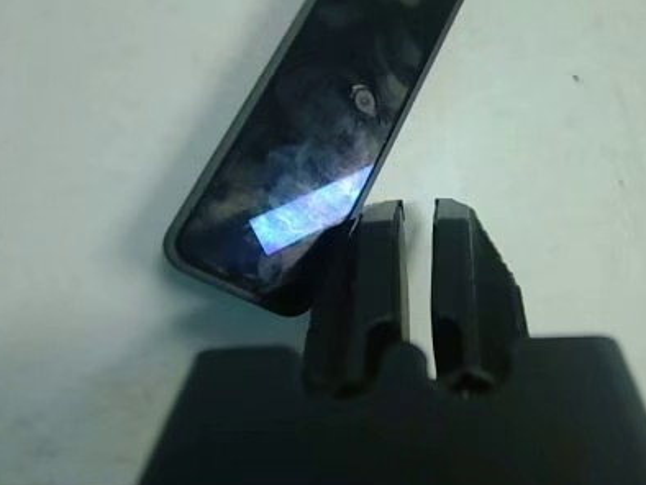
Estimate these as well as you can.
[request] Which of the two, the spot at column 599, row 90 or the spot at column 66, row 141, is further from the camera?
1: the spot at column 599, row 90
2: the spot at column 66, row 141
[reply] 1: the spot at column 599, row 90
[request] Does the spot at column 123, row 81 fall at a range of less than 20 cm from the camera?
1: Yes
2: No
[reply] 1: Yes
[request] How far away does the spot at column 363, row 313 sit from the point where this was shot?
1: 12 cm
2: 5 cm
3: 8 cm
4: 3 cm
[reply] 3: 8 cm
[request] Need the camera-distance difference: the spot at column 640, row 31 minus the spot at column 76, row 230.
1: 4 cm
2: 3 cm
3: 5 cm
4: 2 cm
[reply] 3: 5 cm
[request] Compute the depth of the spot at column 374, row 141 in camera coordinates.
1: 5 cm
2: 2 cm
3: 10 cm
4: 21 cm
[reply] 3: 10 cm
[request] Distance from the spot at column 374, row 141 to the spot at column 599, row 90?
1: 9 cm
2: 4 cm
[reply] 1: 9 cm
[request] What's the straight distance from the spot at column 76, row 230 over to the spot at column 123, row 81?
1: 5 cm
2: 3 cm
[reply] 2: 3 cm
